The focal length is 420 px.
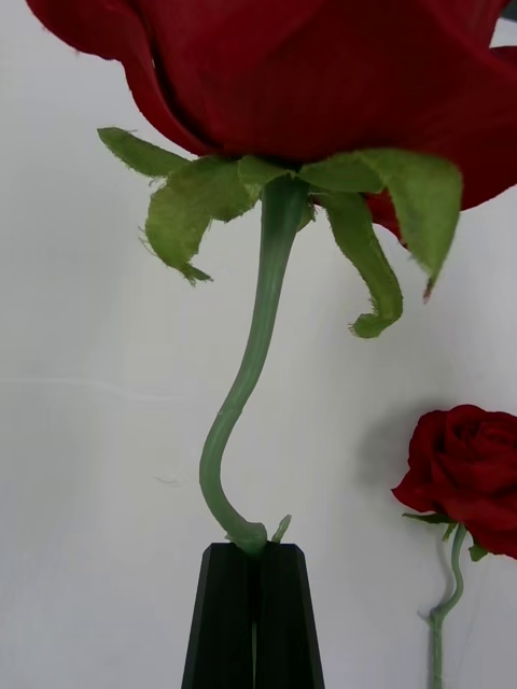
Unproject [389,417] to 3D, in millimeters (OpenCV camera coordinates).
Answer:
(86, 47, 274)

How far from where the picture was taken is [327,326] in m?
0.27

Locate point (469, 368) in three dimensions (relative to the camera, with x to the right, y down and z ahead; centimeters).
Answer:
(13.9, 1.6, 27.4)

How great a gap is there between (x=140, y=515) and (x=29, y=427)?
0.09 metres

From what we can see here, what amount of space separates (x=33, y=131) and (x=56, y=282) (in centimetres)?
9.6

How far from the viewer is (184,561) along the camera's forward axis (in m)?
0.28

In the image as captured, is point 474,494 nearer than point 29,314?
Yes

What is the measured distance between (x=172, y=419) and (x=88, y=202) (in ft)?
0.48

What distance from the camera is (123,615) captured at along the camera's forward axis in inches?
10.84

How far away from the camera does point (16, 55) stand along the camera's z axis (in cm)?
26.1

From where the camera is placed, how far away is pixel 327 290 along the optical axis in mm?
271

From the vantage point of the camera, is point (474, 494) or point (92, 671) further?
point (92, 671)

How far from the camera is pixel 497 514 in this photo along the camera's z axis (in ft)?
0.71

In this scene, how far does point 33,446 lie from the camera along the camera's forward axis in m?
0.27

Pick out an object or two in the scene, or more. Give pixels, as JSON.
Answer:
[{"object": "red flower", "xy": [311, 75]}]

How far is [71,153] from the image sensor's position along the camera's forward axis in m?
0.26

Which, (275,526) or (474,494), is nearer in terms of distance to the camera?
(474,494)

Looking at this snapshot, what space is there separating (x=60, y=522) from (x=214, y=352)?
150 millimetres
